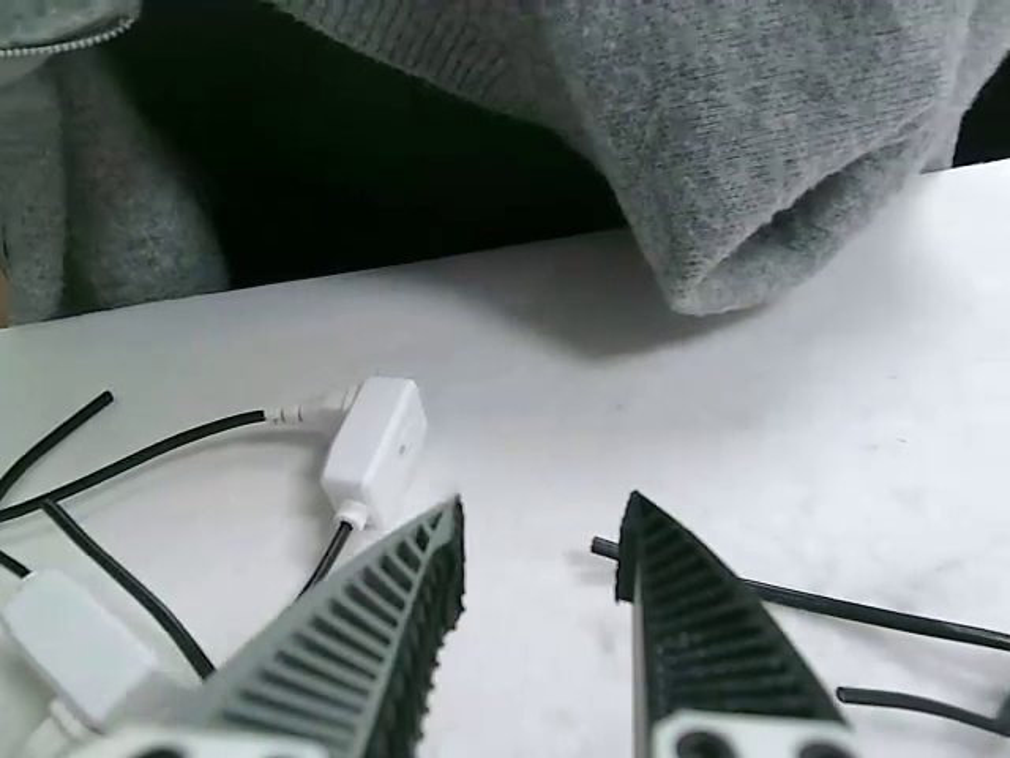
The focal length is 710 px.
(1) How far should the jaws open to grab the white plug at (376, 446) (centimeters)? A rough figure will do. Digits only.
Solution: 3
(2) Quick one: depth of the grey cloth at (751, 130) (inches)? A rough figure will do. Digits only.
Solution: 9
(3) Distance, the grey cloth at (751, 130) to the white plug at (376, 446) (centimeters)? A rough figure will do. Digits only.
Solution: 16
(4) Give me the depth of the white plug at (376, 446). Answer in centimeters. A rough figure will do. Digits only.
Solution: 23
